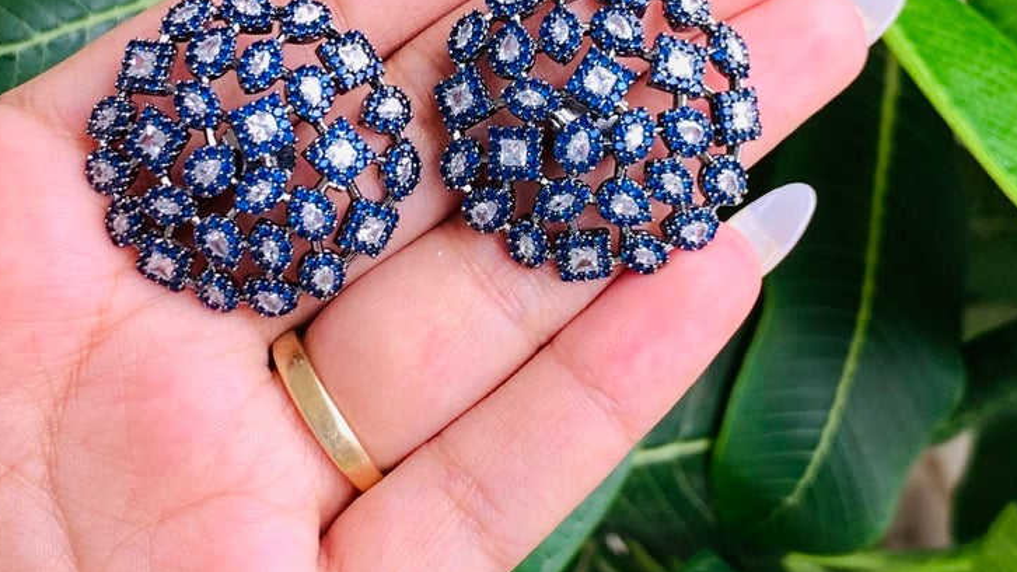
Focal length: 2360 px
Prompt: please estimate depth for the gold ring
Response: roughly 260 mm

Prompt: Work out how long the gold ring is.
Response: roughly 20 mm

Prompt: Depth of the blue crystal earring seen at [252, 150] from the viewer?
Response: roughly 250 mm

